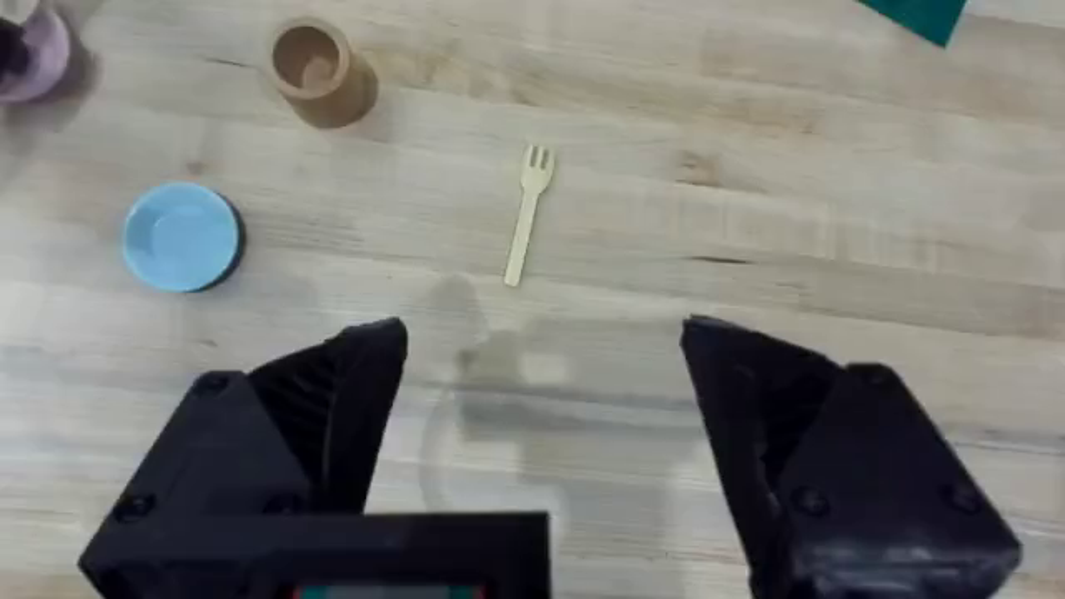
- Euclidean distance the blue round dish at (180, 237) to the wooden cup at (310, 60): 159mm
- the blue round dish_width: 82mm
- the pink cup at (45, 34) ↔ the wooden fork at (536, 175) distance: 372mm
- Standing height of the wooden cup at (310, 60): 58mm
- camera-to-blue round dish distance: 443mm
